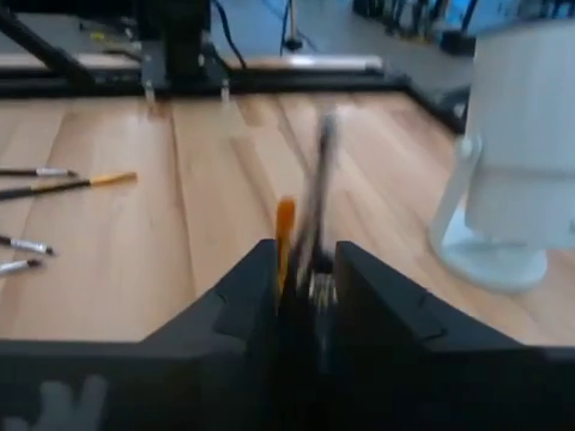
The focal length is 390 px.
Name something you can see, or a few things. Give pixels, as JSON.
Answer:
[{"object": "brush", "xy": [316, 205]}]

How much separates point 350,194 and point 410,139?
175mm

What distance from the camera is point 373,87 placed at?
65.1 cm

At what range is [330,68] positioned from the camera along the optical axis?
68.8 centimetres

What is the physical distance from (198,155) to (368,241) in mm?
219

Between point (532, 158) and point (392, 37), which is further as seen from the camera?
point (392, 37)

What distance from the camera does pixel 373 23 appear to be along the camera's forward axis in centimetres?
475.7

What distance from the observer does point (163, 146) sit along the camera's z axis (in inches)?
17.86

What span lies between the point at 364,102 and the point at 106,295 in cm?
48.9

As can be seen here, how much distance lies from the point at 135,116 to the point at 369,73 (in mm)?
403

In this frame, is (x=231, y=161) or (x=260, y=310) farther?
(x=231, y=161)

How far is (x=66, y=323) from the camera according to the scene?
25.9 centimetres

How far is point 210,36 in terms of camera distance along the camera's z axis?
0.553 m

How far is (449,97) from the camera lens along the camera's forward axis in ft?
1.969

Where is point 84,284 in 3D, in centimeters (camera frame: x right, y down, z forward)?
(-15.4, 5.2, 28.7)

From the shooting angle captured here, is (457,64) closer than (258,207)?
No

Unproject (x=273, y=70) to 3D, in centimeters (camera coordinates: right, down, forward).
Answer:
(-2.4, -24.3, 64.5)

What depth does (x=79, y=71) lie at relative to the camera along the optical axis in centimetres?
51.3
